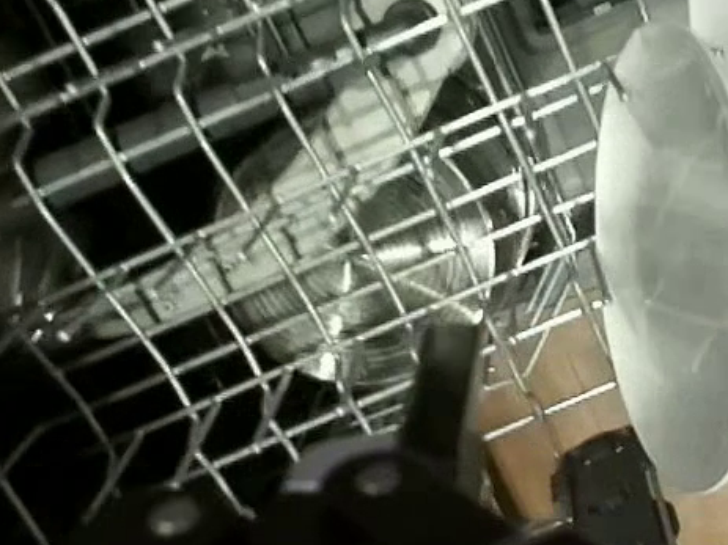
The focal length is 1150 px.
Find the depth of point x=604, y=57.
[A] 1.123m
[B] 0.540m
[B] 0.540m
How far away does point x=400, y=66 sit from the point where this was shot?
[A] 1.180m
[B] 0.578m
[B] 0.578m
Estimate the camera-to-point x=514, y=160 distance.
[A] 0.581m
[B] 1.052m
[A] 0.581m
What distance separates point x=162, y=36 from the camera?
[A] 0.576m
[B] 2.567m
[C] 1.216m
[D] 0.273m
[A] 0.576m
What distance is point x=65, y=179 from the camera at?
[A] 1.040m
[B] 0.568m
[B] 0.568m
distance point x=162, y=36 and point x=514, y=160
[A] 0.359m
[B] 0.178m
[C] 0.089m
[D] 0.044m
[B] 0.178m
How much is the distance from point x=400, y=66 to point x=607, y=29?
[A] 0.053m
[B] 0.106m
[B] 0.106m
